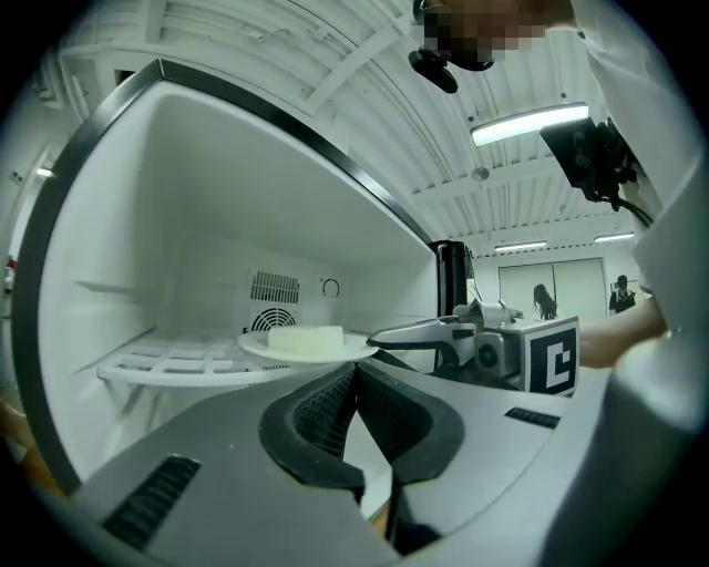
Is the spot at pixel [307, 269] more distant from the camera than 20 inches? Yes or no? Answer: No
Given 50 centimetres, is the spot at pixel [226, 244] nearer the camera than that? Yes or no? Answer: Yes
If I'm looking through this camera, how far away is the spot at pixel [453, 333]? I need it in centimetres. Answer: Approx. 14.1 centimetres
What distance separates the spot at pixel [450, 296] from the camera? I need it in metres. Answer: Approx. 0.276 metres
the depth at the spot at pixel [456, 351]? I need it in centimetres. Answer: Approx. 13.8 centimetres
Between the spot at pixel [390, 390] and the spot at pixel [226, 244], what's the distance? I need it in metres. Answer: Approx. 0.276 metres
